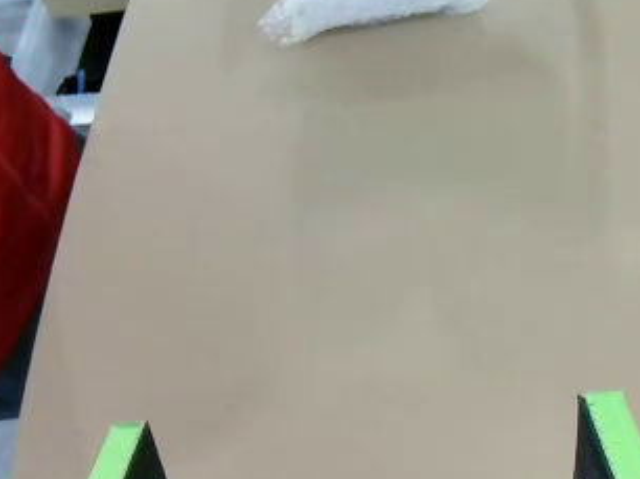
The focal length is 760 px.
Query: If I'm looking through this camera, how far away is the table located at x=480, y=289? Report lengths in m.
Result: 0.509
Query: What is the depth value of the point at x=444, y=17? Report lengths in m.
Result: 0.601
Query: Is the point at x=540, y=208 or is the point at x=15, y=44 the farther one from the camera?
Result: point at x=15, y=44
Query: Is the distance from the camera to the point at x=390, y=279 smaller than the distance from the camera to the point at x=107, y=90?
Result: yes
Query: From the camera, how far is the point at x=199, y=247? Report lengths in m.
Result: 0.554
